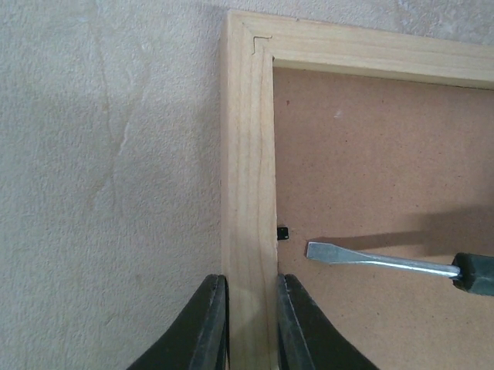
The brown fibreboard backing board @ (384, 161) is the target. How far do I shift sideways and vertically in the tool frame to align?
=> 5.1 cm to the right; 3.1 cm up
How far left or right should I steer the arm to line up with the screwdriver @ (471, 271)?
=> 6.7 cm to the right
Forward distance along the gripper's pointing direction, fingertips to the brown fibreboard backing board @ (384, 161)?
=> approximately 3.6 cm
